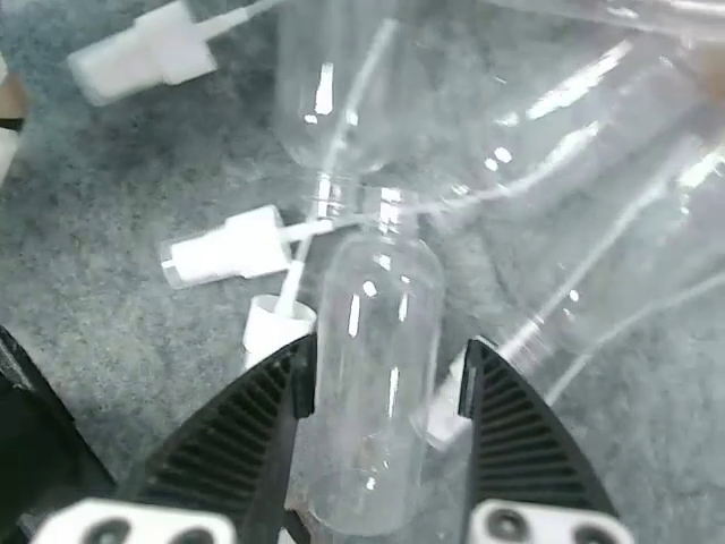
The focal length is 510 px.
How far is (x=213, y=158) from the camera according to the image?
19.0 cm

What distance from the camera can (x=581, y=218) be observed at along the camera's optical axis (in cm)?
20.4

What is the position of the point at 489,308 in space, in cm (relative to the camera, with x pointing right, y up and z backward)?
(4.7, -1.4, -20.4)

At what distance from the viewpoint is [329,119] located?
191 mm

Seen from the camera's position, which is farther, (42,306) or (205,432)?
(42,306)

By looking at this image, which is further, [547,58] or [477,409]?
[547,58]

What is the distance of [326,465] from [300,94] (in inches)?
5.70

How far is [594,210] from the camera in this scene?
204 mm

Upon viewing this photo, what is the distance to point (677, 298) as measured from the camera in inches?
8.27

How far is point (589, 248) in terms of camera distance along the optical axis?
8.09 inches

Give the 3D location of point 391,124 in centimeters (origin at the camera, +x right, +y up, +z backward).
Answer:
(0.7, 5.6, -19.2)

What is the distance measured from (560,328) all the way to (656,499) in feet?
0.282

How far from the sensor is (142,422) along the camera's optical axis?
0.659ft

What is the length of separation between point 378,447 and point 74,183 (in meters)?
0.154

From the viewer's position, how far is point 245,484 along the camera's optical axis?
8.6 cm

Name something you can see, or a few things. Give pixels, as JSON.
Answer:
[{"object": "clear bottle", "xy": [374, 375]}]

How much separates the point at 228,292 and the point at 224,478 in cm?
11.7
